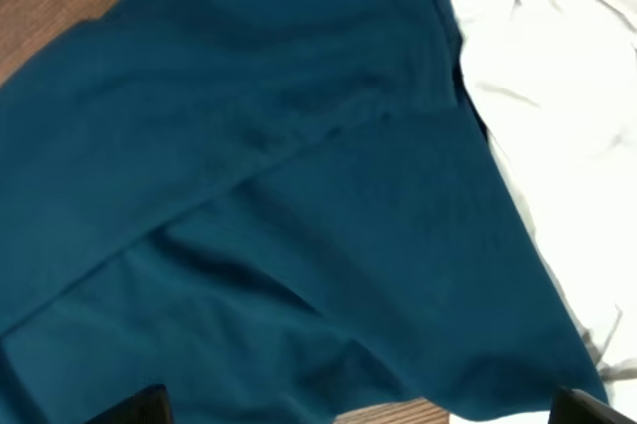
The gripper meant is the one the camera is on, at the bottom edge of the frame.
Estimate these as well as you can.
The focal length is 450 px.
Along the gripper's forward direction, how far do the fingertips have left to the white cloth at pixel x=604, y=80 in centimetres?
about 16.6 cm
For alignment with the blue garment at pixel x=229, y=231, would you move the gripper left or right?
left
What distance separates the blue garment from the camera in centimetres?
about 30.2 cm
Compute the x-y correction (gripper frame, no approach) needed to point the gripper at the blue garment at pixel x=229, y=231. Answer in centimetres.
left by 9.7 cm, down by 4.5 cm
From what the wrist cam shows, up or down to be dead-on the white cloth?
up
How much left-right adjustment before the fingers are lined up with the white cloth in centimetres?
right by 11.7 cm
